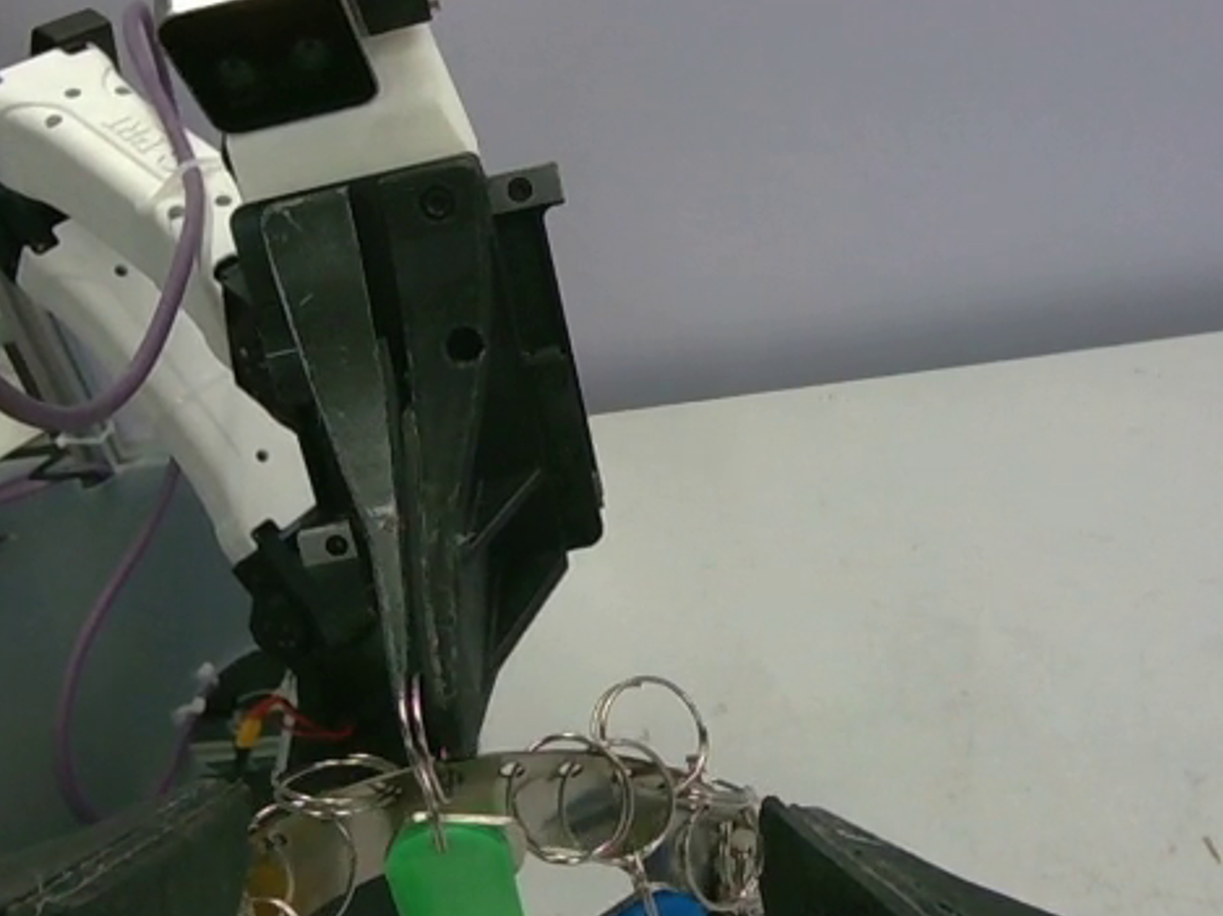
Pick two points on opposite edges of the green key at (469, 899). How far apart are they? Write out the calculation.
Actual size ≈ 2.1 cm
Edge pixels: (400, 912), (518, 890)
Size in the image = sqrt((518 - 400)^2 + (912 - 890)^2) = 120 px
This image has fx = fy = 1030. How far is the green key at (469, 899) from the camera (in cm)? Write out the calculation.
Distance = focal length * actual size / size in the image = 1030 * 2.1 / 120 = 18.0 cm
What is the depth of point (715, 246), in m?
0.77
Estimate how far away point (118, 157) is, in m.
0.44
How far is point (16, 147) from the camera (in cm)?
46.1
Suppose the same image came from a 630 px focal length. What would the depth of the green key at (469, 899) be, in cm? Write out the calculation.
Distance = focal length * actual size / size in the image = 630 * 2.1 / 120 = 11.0 cm
